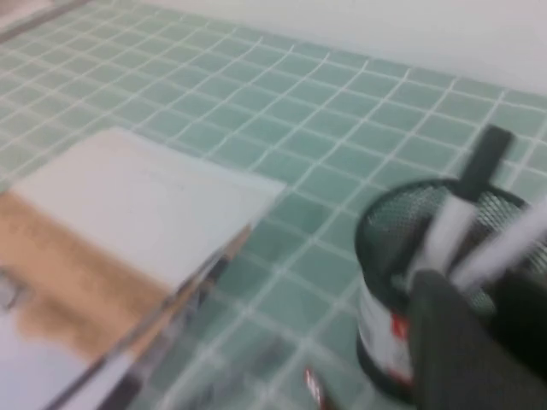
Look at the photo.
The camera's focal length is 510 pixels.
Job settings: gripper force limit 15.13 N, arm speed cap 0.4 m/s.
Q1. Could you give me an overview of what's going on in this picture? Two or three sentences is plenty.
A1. A surface with a pale green and white grid pattern holds a round mesh holder with pen-like items standing in it on the right. On the left there is a flat white sheet or pad beside a brown strip, with a long dark object lying next to it. The view is close-up and rather blurry, with a dark shape in the lower right corner.

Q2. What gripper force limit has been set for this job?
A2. 15.13 N

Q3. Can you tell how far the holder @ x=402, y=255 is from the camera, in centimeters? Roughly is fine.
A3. about 26 cm

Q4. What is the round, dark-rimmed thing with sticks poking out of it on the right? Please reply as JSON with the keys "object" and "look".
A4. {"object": "mesh holder", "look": "round, with a dark rim and mesh sides, holding upright pen-like items"}

